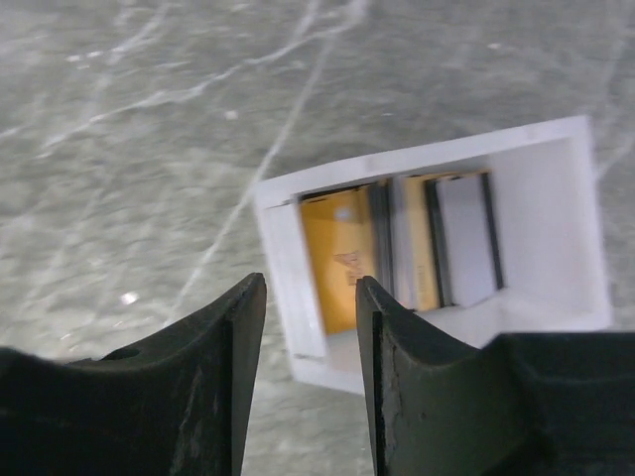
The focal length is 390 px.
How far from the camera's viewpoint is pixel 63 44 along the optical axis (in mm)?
223

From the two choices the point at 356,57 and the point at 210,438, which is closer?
the point at 210,438

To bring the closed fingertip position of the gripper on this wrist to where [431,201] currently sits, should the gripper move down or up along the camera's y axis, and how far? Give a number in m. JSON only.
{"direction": "up", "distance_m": 0.038}

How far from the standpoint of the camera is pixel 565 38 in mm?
288

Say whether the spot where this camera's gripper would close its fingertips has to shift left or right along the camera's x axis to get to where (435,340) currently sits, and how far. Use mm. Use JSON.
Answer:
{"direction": "right", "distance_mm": 26}

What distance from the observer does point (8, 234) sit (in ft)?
0.740

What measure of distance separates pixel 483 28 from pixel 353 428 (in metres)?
0.301

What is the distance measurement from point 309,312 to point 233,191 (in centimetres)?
9.1

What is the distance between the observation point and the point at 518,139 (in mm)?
199

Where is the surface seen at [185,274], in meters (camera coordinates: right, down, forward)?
(-0.089, 0.025, 0.247)

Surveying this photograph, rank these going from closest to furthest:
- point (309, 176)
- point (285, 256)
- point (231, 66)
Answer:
point (309, 176) → point (285, 256) → point (231, 66)

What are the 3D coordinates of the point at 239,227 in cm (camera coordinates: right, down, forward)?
(-5.5, -0.5, 25.2)

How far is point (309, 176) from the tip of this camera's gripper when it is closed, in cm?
6.5

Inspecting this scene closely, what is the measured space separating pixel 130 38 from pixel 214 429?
23.2 centimetres

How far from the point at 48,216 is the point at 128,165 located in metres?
0.055

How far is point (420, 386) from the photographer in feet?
0.206

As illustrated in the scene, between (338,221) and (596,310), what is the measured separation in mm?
156

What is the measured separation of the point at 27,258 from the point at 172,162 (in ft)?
0.333

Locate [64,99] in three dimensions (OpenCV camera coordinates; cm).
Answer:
(-15.2, -7.9, 22.6)

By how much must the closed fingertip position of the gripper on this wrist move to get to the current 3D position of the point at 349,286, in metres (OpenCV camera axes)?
(0.019, 0.016, 0.102)

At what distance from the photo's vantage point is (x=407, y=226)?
249mm

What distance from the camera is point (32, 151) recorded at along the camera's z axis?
225mm

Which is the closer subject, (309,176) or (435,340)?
(435,340)

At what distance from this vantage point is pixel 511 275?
0.899 ft

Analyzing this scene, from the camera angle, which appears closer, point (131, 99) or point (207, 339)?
point (207, 339)

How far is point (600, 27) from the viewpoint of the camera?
0.962 ft

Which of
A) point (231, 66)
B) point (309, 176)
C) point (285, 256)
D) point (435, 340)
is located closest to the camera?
point (435, 340)
